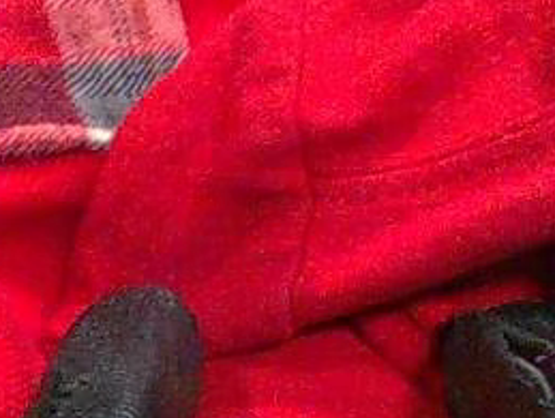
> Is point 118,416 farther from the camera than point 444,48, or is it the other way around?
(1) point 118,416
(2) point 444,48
2
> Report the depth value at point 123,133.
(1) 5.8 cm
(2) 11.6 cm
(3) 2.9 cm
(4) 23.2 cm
2
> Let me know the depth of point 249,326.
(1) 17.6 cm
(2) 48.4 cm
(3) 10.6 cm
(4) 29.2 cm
3
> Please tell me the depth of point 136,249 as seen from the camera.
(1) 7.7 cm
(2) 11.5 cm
2
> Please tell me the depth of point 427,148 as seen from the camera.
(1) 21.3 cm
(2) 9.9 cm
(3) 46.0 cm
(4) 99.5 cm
2
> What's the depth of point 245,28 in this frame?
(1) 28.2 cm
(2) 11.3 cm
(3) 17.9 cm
2
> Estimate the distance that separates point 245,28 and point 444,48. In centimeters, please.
2.7 cm
